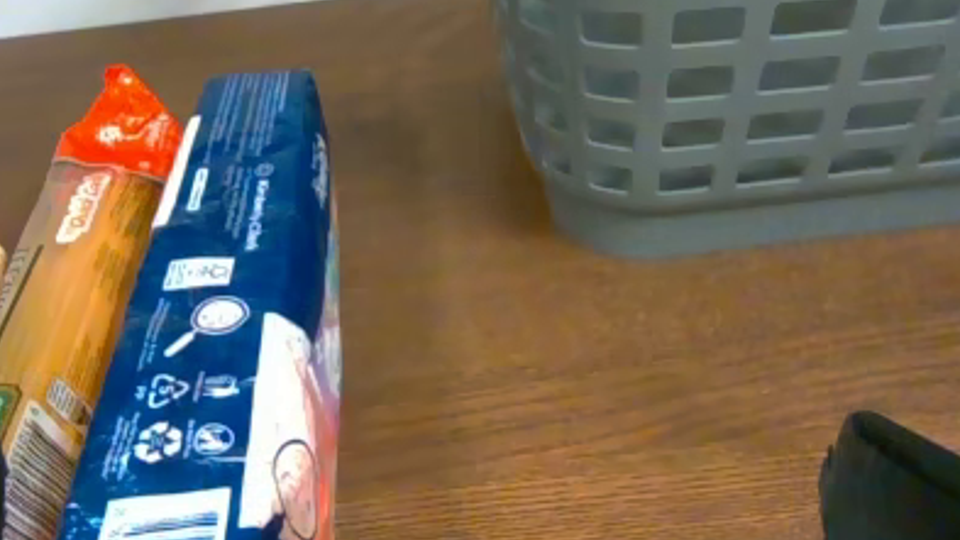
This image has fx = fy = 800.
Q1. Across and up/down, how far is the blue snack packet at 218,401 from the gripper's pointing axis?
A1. left 6.1 centimetres, down 7.8 centimetres

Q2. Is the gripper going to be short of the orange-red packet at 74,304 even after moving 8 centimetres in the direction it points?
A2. yes

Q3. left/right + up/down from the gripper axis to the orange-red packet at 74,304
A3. left 12.7 centimetres, down 8.6 centimetres

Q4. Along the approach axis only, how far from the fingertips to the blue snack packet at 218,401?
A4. ~9.9 centimetres

